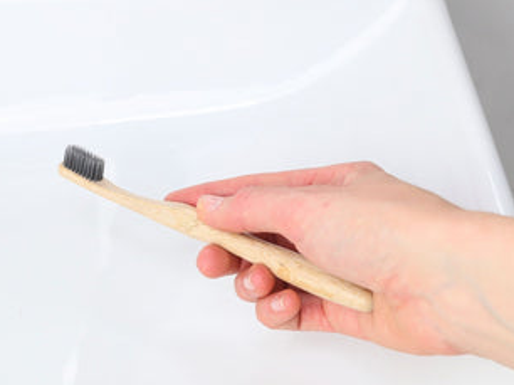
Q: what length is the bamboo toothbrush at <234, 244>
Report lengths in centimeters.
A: 19.8 cm.
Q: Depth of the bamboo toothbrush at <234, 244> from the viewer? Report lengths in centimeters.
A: 84.5 cm.
